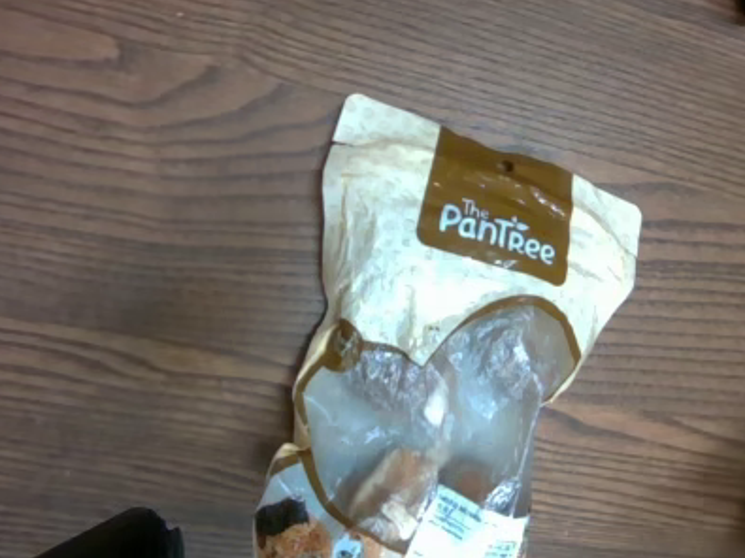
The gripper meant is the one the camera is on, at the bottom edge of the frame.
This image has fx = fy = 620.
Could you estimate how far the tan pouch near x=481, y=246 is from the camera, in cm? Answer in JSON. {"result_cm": 26.1}
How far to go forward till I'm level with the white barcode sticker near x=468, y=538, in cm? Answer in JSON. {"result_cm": 12.8}
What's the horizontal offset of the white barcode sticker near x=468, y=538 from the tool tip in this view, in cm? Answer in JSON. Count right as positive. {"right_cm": 0.3}
